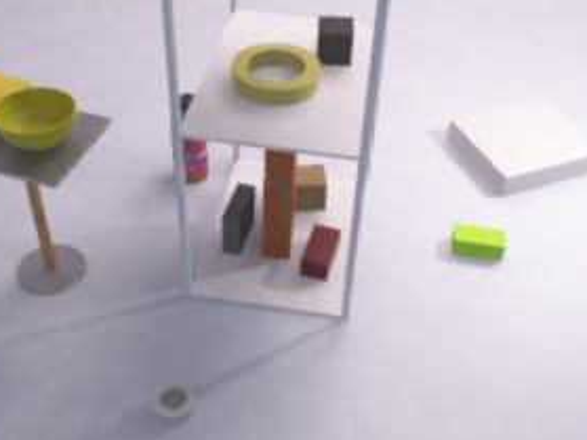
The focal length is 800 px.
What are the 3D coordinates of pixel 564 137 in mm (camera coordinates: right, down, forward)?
(468, -142, 1372)

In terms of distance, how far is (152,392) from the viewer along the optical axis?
3.307ft

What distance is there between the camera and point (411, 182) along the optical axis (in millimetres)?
1336

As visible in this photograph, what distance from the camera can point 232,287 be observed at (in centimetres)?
113.7

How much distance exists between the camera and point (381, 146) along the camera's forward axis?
4.615 ft

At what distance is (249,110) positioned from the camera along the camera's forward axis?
97.9 centimetres

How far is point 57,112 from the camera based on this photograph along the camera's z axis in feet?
3.28

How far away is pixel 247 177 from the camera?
1.32 meters

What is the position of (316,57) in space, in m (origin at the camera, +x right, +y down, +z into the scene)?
(0.030, -0.209, 1.030)

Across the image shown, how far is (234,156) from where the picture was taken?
134.4 cm

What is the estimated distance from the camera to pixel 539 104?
56.93 inches
